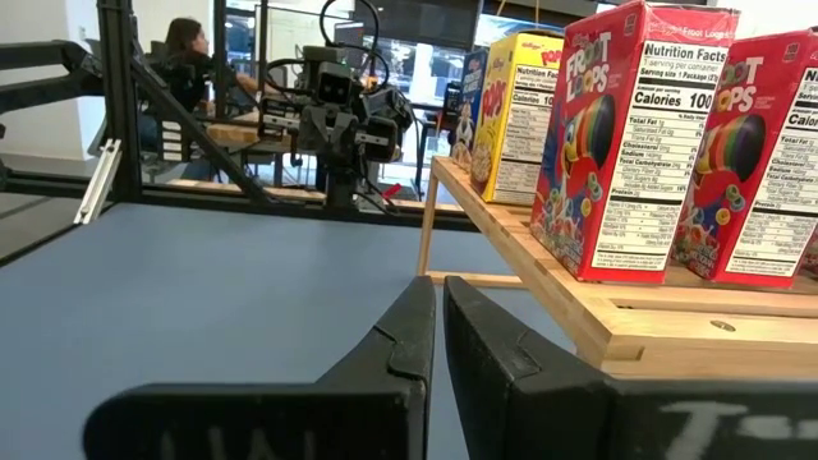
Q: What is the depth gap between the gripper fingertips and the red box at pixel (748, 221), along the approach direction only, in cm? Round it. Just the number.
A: 9
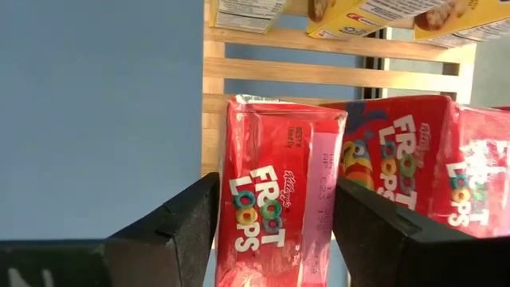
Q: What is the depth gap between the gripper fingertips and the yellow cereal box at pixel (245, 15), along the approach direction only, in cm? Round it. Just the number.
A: 9
